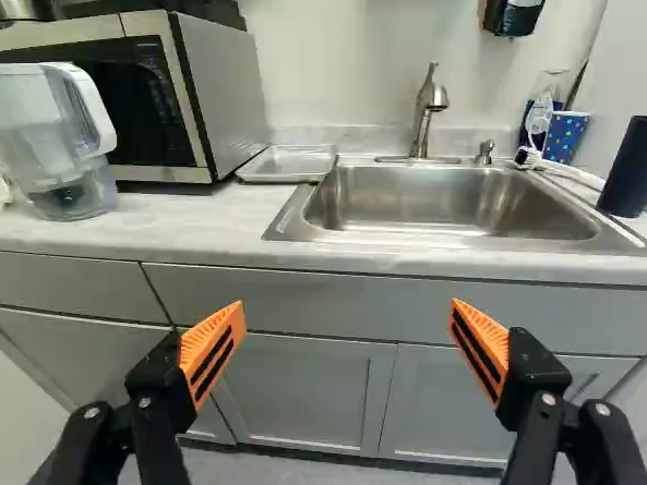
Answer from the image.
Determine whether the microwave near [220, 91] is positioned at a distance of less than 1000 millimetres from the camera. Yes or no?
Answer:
Yes
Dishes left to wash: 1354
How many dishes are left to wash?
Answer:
1354 dishes
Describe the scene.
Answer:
A kitchen counter with grey cabinets holds a steel sink, a microwave, a clear water pitcher and a shallow tray. A blue patterned cup and a dark cylindrical object stand to the right of the sink. Two black grippers with orange fingertips reach in from the bottom.
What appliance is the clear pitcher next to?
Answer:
Microwave
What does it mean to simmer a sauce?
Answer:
Cook it gently just below boiling
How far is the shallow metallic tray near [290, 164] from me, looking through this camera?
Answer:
About 766 millimetres
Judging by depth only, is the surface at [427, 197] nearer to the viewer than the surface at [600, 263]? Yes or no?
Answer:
No
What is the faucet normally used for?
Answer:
Supplying running water
